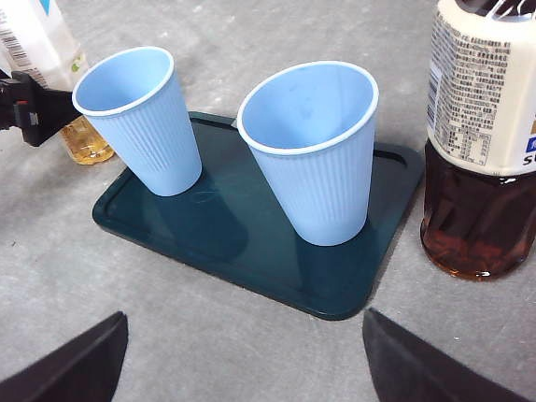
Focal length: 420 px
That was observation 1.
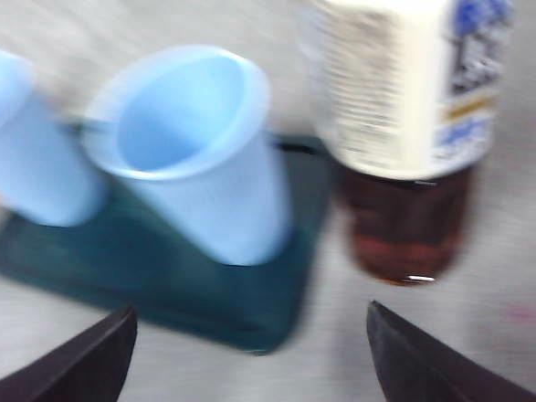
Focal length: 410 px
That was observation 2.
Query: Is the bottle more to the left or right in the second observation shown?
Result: Right.
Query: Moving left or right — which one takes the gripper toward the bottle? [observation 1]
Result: Right.
